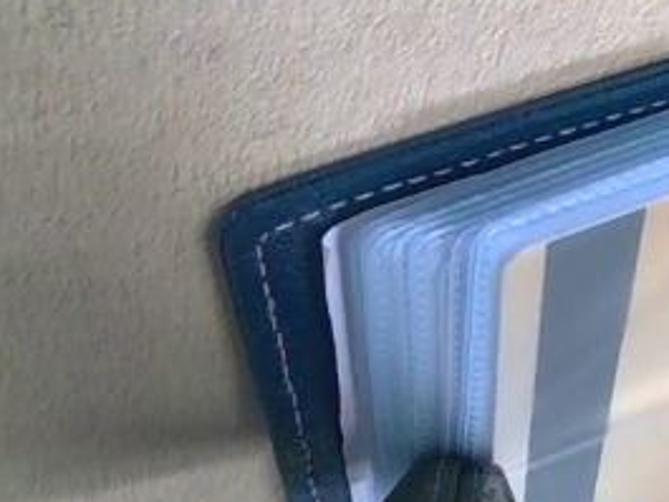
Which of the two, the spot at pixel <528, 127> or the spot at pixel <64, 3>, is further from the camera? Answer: spot at pixel <528, 127>
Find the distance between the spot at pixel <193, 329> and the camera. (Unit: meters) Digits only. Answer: 0.123
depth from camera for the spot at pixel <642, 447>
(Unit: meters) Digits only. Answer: 0.158
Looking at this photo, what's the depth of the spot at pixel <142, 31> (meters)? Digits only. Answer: 0.096
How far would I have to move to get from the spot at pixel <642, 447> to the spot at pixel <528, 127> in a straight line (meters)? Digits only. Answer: 0.064
